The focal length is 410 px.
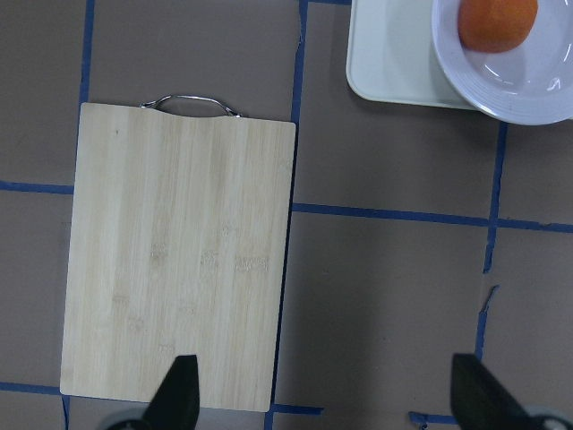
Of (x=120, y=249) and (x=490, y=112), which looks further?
(x=120, y=249)

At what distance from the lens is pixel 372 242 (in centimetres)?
48.3

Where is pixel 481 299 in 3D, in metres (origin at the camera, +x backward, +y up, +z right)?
(-0.488, -0.101, 0.225)

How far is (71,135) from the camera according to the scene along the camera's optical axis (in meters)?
0.470

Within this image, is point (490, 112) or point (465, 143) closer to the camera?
point (490, 112)

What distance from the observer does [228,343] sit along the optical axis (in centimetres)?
47.9

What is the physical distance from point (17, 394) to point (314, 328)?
14.14 inches

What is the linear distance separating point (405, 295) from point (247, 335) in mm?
190

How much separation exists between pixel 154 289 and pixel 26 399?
0.204 meters

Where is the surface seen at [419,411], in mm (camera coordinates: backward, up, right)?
(-494, -236, 154)

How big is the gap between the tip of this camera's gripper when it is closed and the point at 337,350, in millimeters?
346

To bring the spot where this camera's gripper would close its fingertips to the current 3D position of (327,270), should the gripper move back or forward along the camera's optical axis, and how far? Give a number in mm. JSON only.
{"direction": "forward", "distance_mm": 323}

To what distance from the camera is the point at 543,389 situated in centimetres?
49.5

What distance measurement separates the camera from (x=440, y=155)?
0.480 metres

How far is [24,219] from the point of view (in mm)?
474

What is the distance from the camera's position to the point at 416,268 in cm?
48.5

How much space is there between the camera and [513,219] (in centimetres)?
48.5

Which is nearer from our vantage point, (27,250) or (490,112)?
(490,112)

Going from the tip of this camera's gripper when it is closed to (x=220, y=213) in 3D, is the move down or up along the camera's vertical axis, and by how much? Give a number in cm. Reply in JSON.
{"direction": "up", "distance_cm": 5.9}

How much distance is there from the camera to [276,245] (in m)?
0.476

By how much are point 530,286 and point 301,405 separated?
0.305 m

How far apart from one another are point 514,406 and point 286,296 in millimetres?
380

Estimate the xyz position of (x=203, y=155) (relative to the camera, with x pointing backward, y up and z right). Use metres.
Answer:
(-0.470, 0.067, -0.098)

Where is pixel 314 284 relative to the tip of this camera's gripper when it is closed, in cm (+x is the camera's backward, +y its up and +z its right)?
(-32.3, -2.4, 1.6)

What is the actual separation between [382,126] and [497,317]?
0.263 meters
